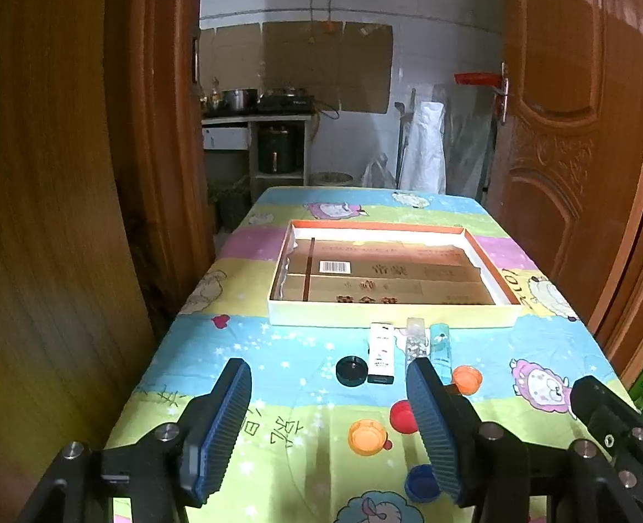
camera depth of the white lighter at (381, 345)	33.3 cm
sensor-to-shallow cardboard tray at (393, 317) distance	36.2 cm
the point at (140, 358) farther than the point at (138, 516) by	26.4 cm
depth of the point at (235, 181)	206.0 cm
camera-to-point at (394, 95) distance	212.7 cm
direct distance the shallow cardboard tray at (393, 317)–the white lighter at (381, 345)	4.1 cm
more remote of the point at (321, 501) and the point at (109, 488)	the point at (321, 501)
